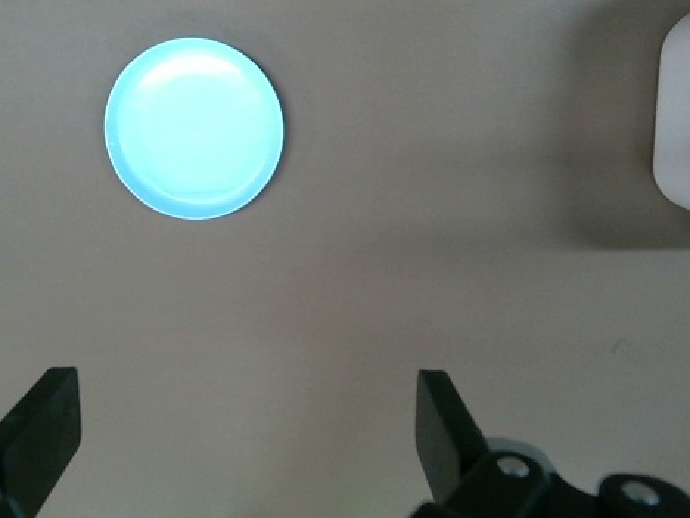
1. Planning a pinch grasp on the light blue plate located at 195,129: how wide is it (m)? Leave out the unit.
0.184
